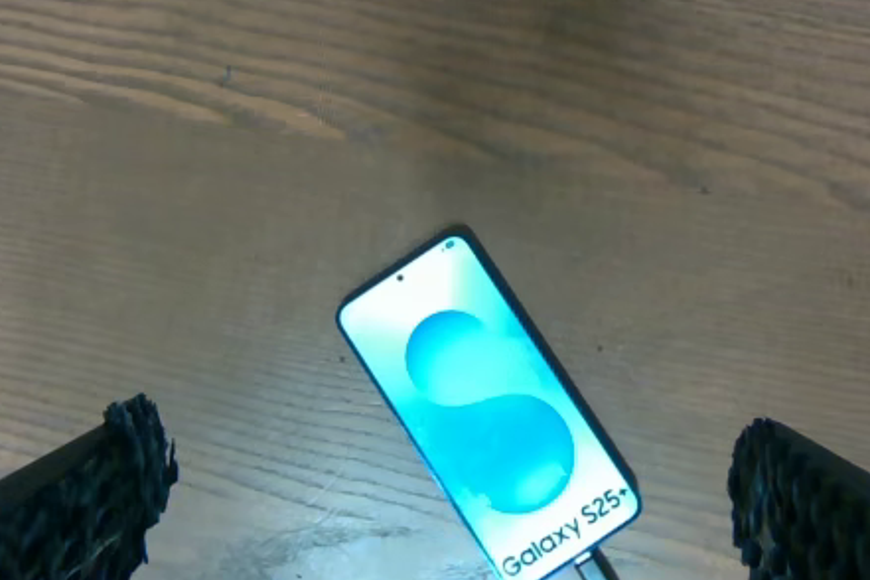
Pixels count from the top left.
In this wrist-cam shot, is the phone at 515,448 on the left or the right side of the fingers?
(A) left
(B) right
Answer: B
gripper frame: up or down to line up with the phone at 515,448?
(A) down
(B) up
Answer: A
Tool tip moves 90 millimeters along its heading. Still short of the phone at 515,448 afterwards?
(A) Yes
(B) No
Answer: A
